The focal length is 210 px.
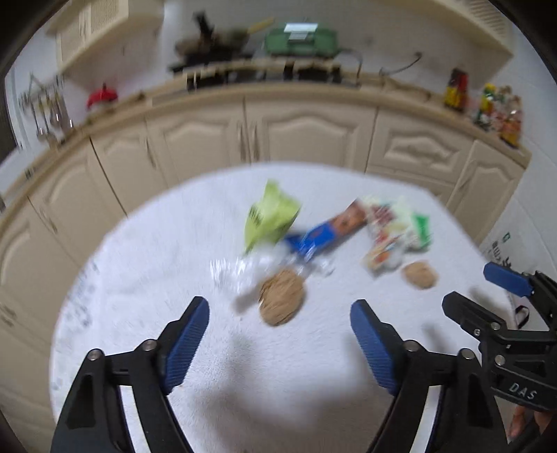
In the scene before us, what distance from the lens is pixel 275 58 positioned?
526 mm

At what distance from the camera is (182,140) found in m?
0.667

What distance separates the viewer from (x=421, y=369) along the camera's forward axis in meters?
0.056

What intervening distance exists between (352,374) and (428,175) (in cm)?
77.6

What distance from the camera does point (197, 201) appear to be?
0.890 feet

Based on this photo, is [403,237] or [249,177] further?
[249,177]

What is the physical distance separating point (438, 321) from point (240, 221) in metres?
0.229

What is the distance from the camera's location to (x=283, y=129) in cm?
61.8

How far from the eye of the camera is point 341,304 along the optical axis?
6.84 inches

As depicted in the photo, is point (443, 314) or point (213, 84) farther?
point (213, 84)

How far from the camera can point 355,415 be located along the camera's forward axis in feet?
0.366

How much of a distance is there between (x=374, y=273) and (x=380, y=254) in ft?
0.061

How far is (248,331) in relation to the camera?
0.161 metres

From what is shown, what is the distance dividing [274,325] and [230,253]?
0.278ft

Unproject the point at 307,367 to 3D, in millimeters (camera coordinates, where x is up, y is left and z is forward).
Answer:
(-91, -21, 141)

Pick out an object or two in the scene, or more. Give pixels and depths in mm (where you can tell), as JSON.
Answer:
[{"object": "light green wrapper", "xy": [270, 214]}, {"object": "white round table", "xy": [174, 251], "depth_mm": 216}]

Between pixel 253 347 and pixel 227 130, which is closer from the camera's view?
pixel 253 347

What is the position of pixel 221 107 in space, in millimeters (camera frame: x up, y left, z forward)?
(411, 174, 575)
